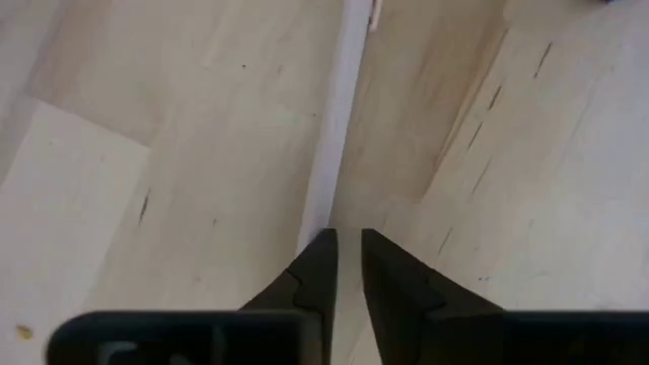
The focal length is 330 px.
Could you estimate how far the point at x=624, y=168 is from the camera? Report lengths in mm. 118 mm
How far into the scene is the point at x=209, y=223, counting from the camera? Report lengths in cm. 11.3 cm
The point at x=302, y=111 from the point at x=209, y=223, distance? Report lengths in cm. 5.0 cm
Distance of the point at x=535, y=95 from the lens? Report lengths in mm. 116 mm
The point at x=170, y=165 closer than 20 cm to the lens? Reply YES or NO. YES
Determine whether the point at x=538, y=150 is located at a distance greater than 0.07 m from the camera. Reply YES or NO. YES
